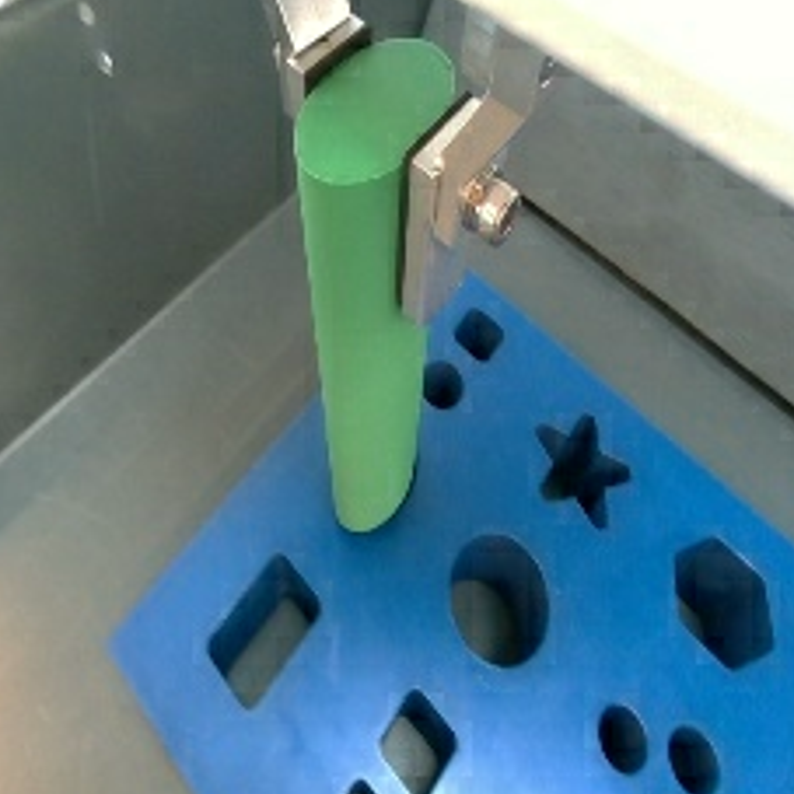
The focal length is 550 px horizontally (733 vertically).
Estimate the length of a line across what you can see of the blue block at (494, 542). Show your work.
Real size ≈ 26.5 cm
Opposite edges: (194, 542), (785, 542)
Size in pixels = 785 - 194 = 591 px
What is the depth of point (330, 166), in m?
0.112
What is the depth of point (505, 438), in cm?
26.6
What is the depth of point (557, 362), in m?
0.286
